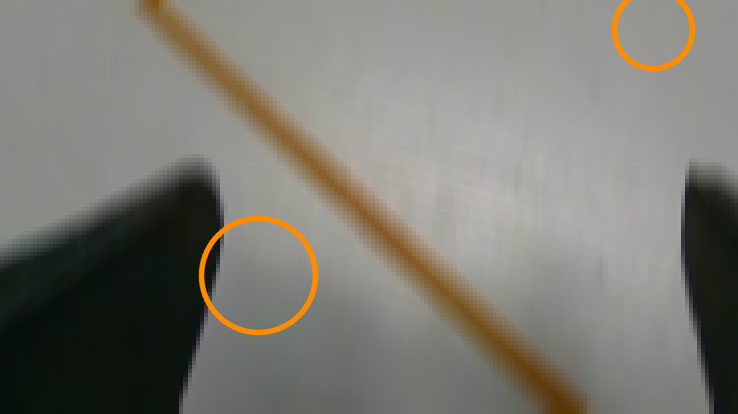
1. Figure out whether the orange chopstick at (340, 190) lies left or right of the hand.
left
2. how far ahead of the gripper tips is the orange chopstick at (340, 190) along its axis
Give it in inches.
1.9 inches
